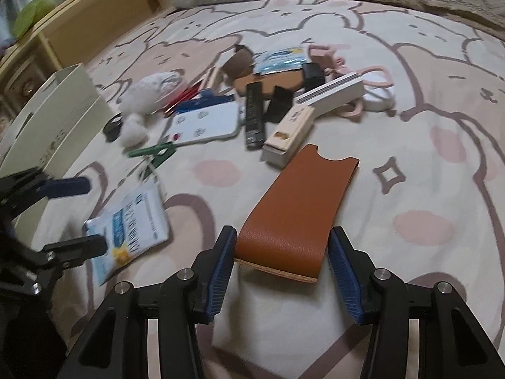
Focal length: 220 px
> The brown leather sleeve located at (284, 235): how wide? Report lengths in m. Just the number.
0.044
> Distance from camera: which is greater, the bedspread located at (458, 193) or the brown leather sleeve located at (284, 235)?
bedspread
